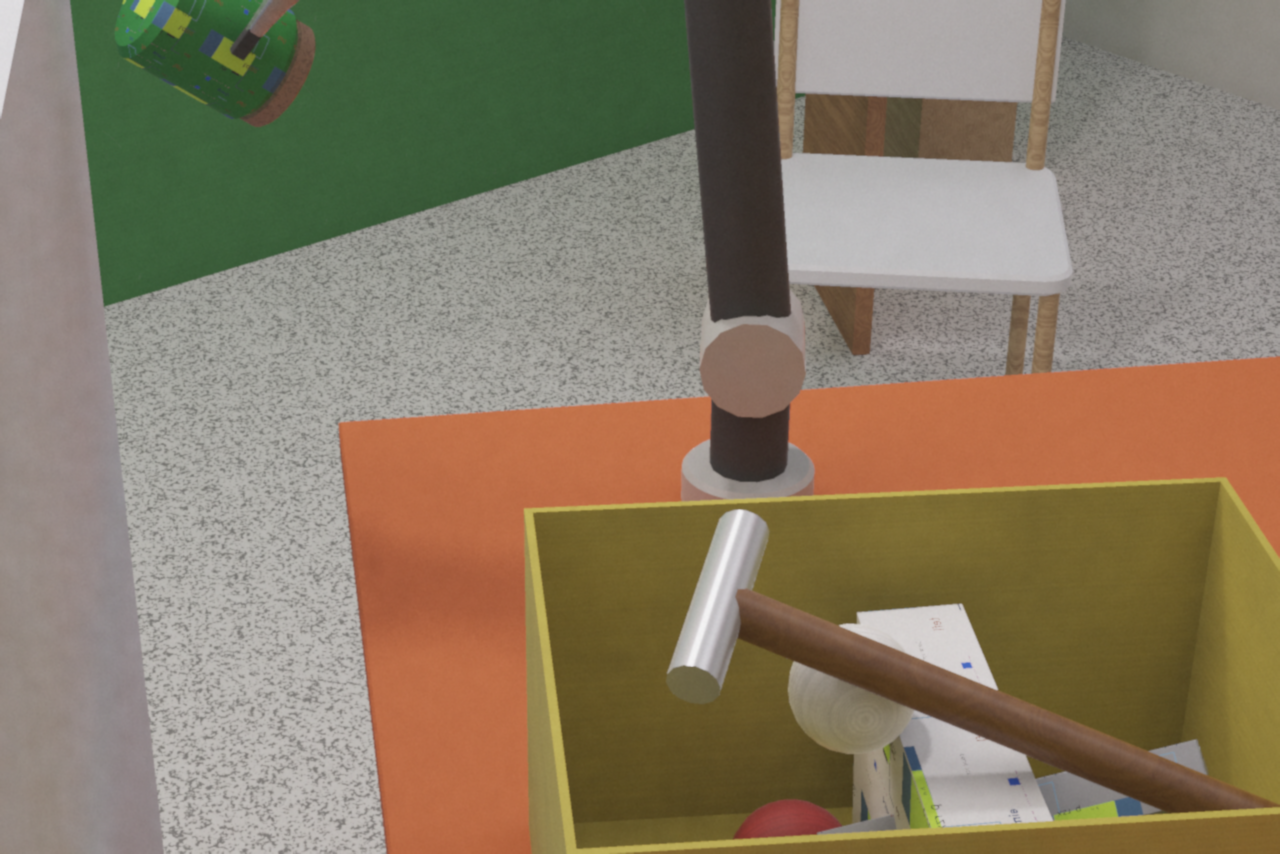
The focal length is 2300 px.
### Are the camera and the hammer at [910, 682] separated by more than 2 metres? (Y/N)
N

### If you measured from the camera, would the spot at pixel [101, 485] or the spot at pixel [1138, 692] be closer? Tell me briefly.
The spot at pixel [1138, 692] is in front.

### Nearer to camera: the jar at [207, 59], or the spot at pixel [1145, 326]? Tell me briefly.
The jar at [207, 59] is in front.

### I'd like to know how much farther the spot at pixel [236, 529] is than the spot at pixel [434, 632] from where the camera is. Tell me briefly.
About 1.86 metres further away.

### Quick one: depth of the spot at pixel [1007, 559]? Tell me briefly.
Somewhere near 1.32 metres.

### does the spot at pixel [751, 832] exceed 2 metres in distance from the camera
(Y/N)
N

